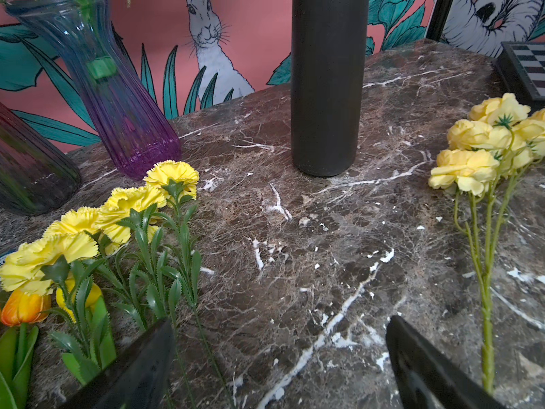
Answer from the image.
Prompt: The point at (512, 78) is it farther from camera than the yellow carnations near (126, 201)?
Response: Yes.

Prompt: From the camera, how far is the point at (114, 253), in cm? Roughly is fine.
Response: Approximately 30 centimetres.

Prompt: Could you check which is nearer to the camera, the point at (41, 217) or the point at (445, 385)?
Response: The point at (445, 385).

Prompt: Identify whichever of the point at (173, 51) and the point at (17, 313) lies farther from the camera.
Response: The point at (173, 51).

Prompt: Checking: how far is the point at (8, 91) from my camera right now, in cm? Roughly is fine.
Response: Approximately 40 centimetres.

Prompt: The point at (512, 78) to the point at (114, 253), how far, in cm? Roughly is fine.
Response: Approximately 71 centimetres.

